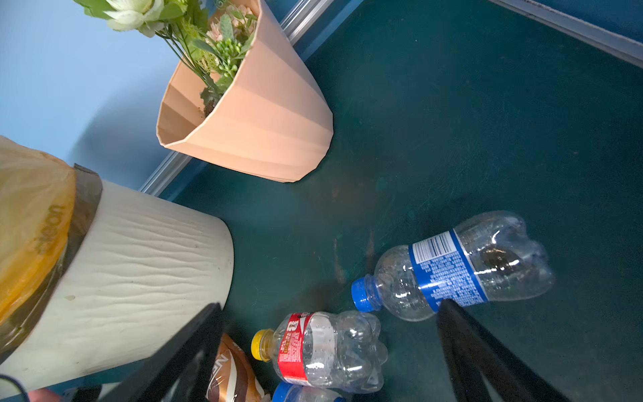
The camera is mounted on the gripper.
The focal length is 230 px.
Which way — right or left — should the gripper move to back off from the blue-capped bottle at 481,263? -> Left
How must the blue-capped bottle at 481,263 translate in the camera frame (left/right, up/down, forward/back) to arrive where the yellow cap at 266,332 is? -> 186mm to the left, 116mm down, 110mm forward
